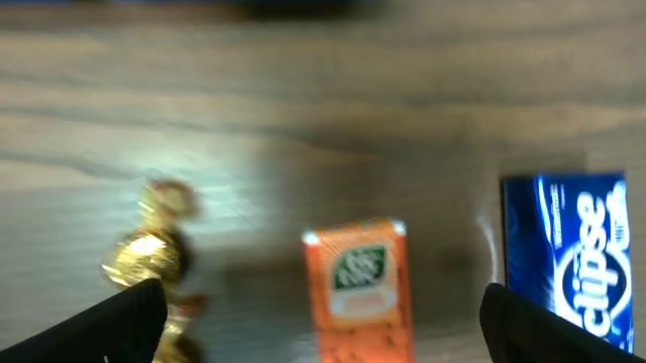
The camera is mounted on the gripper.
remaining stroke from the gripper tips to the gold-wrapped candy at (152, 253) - 2 cm
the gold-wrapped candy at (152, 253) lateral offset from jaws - 6 cm to the left
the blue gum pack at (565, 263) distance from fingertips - 10 cm
